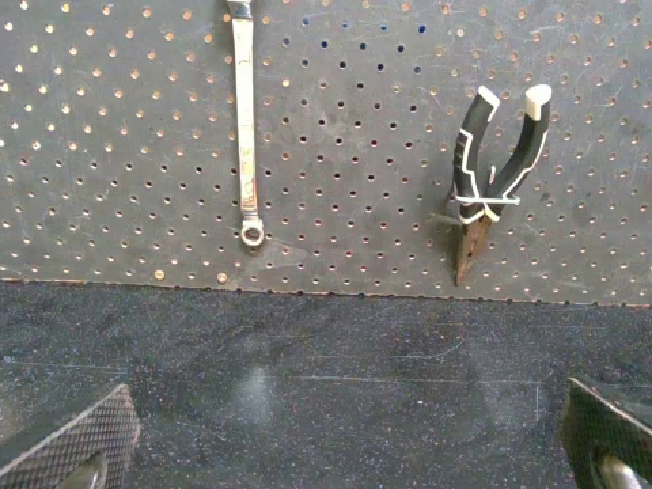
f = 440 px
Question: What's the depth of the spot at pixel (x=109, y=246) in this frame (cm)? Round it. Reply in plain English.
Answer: It's about 37 centimeters away.

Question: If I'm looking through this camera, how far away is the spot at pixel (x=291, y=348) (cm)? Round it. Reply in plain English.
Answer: Looks like 32 centimeters.

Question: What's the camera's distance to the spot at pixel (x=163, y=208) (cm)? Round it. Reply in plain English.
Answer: Roughly 35 centimeters.

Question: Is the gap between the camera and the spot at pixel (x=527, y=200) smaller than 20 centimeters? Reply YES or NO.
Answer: NO

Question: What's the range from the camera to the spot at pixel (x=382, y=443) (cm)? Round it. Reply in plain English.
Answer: Approximately 26 centimeters.

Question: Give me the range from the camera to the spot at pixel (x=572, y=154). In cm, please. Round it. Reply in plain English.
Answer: About 33 centimeters.

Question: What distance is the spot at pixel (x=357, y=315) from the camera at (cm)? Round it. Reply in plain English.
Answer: I'd estimate 36 centimeters.

